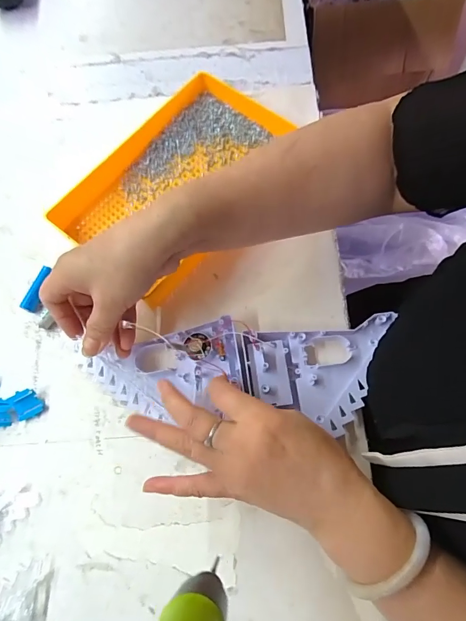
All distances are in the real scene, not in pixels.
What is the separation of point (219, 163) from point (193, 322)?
0.18 m

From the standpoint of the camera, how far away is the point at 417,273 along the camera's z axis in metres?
0.75

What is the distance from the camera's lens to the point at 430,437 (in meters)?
0.23

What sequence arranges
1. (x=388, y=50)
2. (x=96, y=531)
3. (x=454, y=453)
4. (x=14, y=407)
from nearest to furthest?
(x=454, y=453) < (x=96, y=531) < (x=14, y=407) < (x=388, y=50)

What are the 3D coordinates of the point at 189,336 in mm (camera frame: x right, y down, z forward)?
(-41, 26, 351)

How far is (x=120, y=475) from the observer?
12.86 inches

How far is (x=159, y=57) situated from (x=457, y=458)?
55.4 cm

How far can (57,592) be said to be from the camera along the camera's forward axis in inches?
11.68

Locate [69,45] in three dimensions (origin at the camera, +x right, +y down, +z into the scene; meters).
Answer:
(-0.217, -0.350, 0.532)

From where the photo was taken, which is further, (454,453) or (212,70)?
(212,70)

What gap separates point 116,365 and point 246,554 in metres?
0.20

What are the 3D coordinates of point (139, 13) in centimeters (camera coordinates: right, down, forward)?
(-12.5, -39.8, 53.8)

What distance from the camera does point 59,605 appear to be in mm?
293

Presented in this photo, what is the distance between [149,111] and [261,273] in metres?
0.27

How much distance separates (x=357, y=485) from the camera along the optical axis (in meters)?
0.24

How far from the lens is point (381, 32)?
42.97 inches

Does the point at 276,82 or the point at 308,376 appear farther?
the point at 276,82

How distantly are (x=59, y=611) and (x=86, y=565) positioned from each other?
0.04 metres

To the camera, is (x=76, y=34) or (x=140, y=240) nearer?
(x=140, y=240)

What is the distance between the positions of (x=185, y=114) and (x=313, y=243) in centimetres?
21.2

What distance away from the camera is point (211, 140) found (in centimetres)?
43.8

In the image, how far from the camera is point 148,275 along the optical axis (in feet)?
0.94

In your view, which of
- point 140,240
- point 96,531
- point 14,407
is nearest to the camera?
point 140,240
